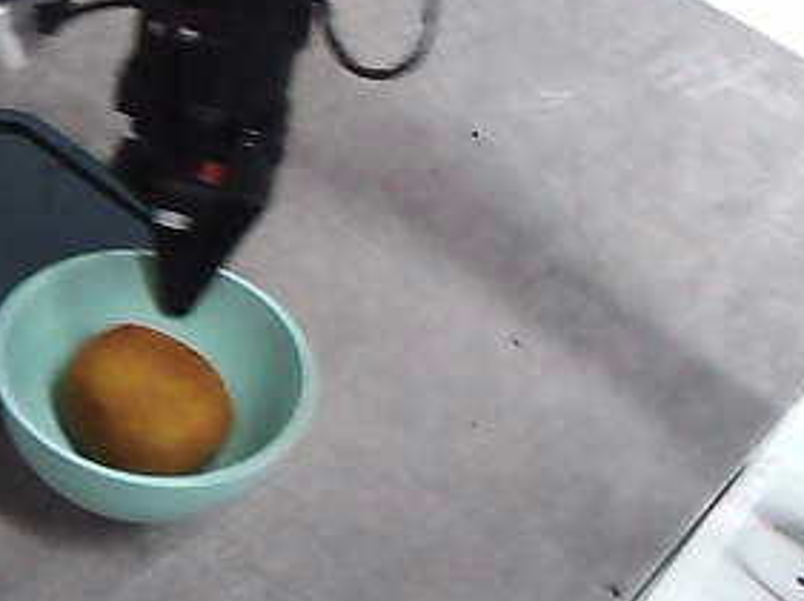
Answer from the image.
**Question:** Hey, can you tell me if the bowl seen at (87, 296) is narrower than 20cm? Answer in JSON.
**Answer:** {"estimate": true}

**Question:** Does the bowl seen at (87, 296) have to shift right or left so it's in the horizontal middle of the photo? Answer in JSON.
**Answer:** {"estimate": "right"}

